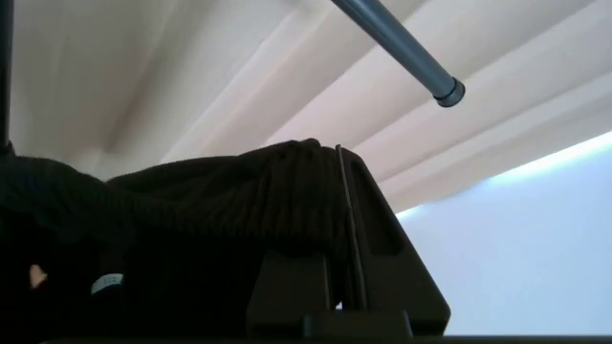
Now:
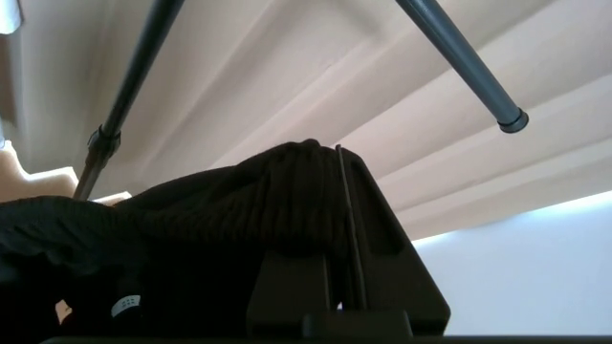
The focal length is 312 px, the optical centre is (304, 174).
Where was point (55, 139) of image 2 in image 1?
out of view
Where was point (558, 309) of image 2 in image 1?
[518, 267]
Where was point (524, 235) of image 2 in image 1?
[484, 200]
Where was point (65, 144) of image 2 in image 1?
out of view
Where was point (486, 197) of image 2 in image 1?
[444, 166]
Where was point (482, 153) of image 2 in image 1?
[434, 123]
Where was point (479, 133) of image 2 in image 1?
[428, 103]
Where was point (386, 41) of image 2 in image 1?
[316, 12]
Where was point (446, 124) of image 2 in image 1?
[393, 97]
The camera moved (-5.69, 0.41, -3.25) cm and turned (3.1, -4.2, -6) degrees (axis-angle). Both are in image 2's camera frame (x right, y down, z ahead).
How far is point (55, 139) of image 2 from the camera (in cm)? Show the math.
Match in image 1: out of view, so can't triangulate
Depth ≈ 84.4 cm
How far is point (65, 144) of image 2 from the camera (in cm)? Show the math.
Match in image 1: out of view, so can't triangulate
Depth ≈ 88.3 cm
